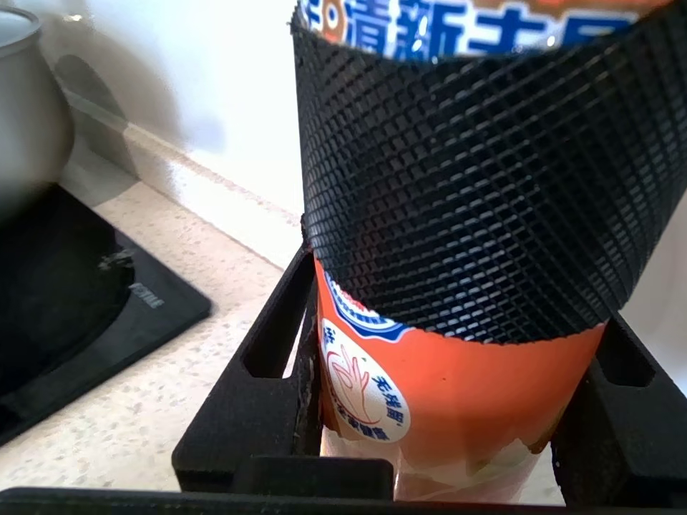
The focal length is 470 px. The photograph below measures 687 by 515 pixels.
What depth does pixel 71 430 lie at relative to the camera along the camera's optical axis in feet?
0.801

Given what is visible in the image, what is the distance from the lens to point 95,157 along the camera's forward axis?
19.12 inches

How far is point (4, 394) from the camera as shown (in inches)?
10.16

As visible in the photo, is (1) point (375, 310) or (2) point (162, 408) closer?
(1) point (375, 310)

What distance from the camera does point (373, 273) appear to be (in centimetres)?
6.7

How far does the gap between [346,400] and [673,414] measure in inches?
2.28

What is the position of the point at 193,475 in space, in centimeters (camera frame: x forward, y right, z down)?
(7.1, -2.2, 3.2)

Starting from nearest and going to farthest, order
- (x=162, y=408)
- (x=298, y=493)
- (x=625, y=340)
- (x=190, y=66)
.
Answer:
(x=298, y=493) → (x=625, y=340) → (x=162, y=408) → (x=190, y=66)

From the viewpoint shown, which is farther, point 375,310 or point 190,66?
point 190,66

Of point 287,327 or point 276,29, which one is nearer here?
point 287,327

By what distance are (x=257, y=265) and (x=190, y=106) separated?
0.435ft

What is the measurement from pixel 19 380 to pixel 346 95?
285 mm

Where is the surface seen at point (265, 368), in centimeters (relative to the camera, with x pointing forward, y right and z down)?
(9.4, -1.5, 2.2)

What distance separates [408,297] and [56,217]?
1.309ft

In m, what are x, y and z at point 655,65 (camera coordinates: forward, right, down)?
(0.046, 0.033, -0.020)

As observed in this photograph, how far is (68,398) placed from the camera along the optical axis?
0.257 m

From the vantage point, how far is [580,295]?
2.45 inches

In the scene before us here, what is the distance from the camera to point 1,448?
0.781ft

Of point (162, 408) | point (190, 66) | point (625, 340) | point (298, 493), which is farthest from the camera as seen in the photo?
point (190, 66)

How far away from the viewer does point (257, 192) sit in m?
0.342

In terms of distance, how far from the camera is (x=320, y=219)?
0.233ft

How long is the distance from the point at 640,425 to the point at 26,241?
1.333ft
